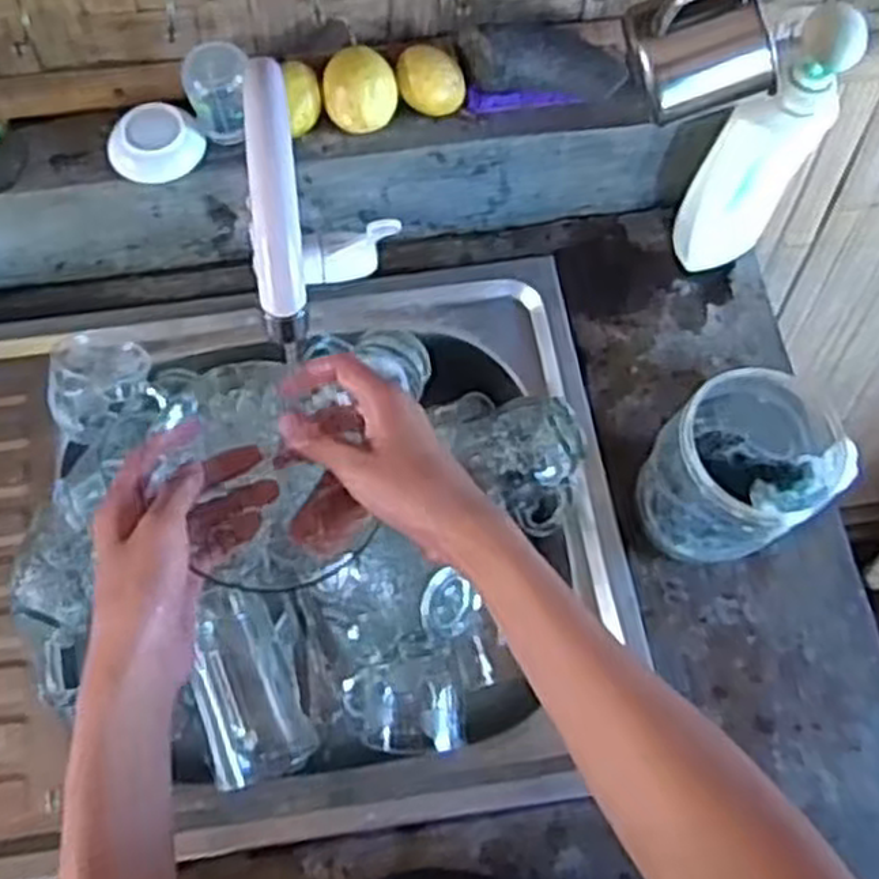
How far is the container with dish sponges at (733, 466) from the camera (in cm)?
66.4
